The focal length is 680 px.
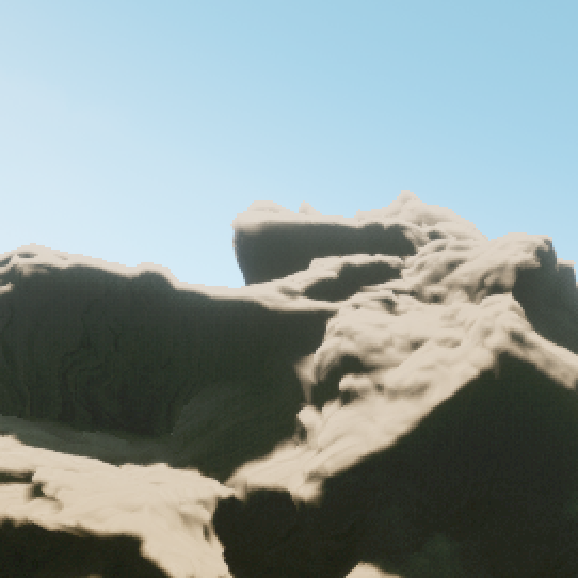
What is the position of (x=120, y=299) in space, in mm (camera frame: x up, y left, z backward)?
(-1198, 11564, -50667)

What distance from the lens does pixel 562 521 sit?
38643mm

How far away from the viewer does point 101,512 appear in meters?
28.7

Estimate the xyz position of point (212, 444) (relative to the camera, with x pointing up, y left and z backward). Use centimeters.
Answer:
(-946, 451, -4072)

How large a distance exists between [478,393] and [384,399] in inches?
225

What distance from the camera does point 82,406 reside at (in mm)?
48903

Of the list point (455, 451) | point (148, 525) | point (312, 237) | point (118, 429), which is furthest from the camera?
point (312, 237)

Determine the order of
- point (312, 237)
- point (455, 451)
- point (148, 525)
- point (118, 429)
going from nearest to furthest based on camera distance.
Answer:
1. point (148, 525)
2. point (455, 451)
3. point (118, 429)
4. point (312, 237)

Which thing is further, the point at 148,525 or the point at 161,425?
the point at 161,425

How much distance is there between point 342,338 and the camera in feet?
152

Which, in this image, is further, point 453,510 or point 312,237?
point 312,237

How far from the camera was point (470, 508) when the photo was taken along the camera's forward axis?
124ft

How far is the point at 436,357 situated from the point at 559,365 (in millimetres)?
8086

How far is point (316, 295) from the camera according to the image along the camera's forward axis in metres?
53.9

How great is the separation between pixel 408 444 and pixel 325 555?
326 inches

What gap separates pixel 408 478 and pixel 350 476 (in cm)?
387

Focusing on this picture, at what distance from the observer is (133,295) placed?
50678 millimetres

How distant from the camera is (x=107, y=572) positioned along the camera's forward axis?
26.4m

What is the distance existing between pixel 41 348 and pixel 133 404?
277 inches

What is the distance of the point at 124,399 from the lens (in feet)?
161

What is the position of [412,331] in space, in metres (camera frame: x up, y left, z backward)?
(-3.06, -8.58, -46.46)

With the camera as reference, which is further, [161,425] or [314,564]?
[161,425]

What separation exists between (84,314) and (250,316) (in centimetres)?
1140
